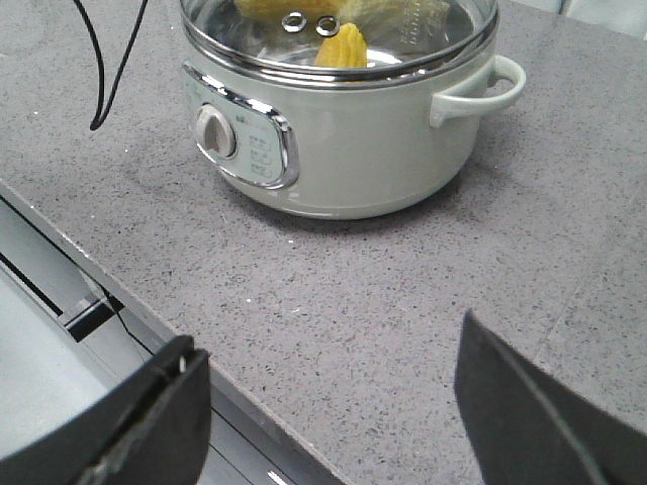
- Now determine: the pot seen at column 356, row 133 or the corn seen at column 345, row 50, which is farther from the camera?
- the corn
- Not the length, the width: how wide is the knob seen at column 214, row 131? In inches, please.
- around 1.5 in
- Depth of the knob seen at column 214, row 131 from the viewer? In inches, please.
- around 13.9 in
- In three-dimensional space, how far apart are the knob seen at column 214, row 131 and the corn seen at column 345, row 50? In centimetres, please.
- around 14.5 cm
